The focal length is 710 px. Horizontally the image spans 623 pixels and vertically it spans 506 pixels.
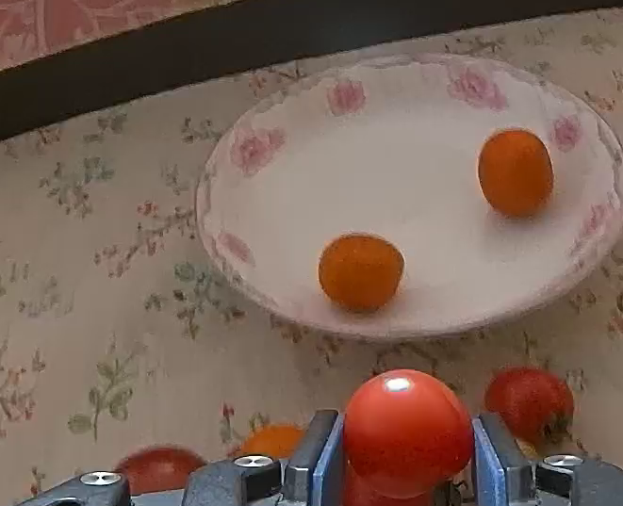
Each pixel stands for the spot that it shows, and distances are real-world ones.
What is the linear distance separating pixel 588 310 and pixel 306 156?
154 millimetres

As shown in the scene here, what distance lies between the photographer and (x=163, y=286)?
30.4 cm

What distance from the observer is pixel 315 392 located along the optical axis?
259mm

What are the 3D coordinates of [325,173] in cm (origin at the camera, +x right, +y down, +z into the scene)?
(0.6, -3.8, 33.5)

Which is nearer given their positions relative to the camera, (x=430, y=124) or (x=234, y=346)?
(x=234, y=346)

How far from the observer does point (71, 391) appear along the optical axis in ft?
0.895

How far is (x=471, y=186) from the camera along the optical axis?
0.316 m

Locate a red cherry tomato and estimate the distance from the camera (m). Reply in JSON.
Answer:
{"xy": [406, 432], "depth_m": 0.138}

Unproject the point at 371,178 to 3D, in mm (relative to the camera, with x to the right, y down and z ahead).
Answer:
(28, -35, 329)

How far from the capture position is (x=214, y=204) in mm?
300

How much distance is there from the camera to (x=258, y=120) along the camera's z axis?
13.31 inches

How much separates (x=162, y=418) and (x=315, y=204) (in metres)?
0.120

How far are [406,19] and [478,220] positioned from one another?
0.176m

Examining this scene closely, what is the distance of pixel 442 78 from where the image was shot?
35.0 cm

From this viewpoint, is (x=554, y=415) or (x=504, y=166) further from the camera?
(x=504, y=166)

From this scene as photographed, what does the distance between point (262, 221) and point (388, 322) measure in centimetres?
8.3

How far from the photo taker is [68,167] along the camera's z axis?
38.9 cm
